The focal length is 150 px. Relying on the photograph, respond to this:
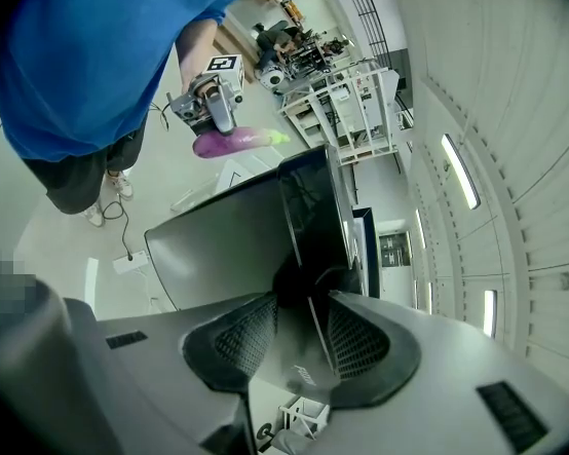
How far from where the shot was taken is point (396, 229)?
17.120 ft

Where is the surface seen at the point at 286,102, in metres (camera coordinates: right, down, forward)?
(-0.017, -2.513, 2.576)

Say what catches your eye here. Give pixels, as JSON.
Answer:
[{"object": "black door", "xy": [235, 244]}]

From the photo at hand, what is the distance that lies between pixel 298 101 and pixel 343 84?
88.5 centimetres

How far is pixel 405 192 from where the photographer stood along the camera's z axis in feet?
16.249

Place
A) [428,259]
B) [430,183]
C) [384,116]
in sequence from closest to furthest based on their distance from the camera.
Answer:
1. [384,116]
2. [430,183]
3. [428,259]

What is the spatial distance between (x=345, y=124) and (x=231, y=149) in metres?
3.461

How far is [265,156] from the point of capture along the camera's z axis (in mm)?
828

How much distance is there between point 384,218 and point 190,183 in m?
6.325

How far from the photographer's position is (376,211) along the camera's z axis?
5.560m

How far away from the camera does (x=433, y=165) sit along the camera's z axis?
2682mm

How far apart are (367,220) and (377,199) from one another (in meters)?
6.420

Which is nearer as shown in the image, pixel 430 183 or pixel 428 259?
pixel 430 183

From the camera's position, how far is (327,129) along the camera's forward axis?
9.751 feet

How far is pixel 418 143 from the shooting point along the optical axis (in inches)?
116.56

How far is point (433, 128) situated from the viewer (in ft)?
6.724

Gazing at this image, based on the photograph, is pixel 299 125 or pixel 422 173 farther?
pixel 422 173

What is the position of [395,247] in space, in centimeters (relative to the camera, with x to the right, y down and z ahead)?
(444.0, 84.7, 531.9)
